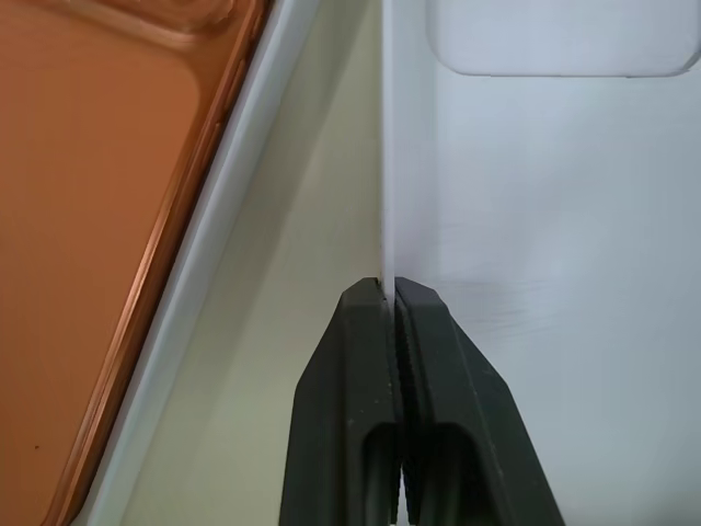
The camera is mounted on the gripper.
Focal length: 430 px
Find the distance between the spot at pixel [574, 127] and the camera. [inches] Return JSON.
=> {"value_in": 4.2}
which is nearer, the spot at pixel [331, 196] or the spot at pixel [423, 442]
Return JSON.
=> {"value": "spot at pixel [423, 442]"}
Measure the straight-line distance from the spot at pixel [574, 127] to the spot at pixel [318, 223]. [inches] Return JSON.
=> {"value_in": 2.7}
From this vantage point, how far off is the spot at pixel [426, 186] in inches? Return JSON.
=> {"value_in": 4.2}
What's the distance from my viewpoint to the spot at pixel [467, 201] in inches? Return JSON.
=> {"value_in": 4.2}
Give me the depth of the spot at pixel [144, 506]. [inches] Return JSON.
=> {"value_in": 4.7}
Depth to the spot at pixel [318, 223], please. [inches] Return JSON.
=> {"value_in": 4.6}
